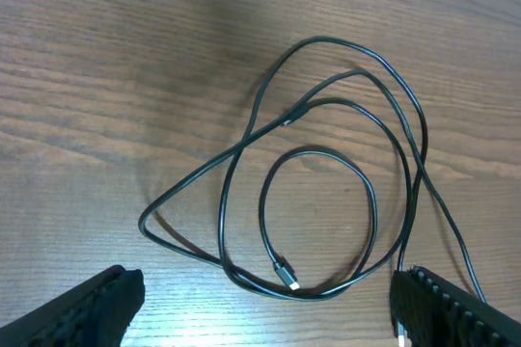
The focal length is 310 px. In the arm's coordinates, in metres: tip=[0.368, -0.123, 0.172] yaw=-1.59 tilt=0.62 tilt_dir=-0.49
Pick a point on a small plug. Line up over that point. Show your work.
Small plug: at (283, 269)
Going straight down, the gripper lands at: (203, 231)
Gap right in the image ≈ 0.070 m
Gap up in the image ≈ -0.034 m
Image right, in the arm's axes = (cos(yaw), sin(yaw)) = (cos(-1.59), sin(-1.59)) = (-0.019, -1.000)
Image up, in the arm's axes = (-sin(yaw), cos(yaw)) = (1.000, -0.019)
Move = gap right × image right + gap up × image up = 0.070 × (-0.019, -1.000) + (-0.034) × (1.000, -0.019) = (-0.035, -0.069) m
Goal = tip + move = (0.368, -0.123) + (-0.035, -0.069) = (0.333, -0.192) m
Length of the move = √((-0.035)² + (-0.069)²) = 0.077 m
Lined up before moving (within 0.02 m)? 0.077 ≥ 0.02, so no
